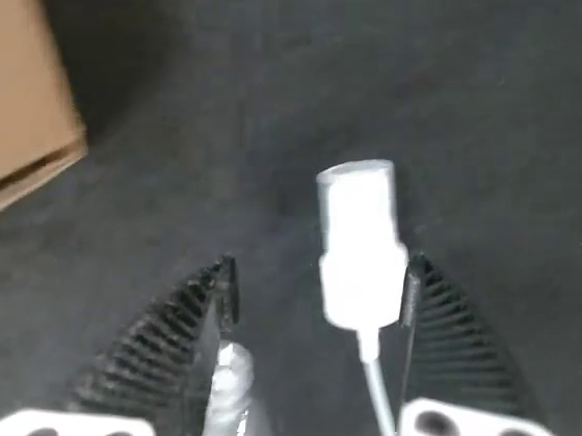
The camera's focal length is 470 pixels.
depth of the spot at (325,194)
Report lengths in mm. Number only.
133

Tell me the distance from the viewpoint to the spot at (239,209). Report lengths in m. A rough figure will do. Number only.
0.13

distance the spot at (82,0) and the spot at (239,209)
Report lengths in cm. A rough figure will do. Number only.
7

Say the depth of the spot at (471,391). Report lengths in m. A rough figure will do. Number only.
0.09

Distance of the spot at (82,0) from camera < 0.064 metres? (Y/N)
N

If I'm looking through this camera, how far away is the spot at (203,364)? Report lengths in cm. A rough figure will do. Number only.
10

